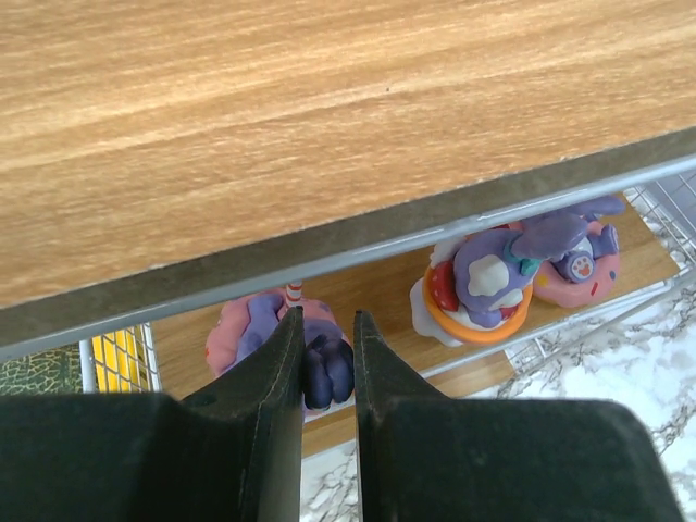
Looking at this photo, what's the depth of the spot at [307, 395]?
Options: 4.3 inches | 2.6 inches
4.3 inches
Looking at this photo, what's the depth of the spot at [198, 368]?
Options: 8.1 inches | 4.9 inches
8.1 inches
Looking at this photo, what's the depth of the spot at [607, 506]?
1.1 inches.
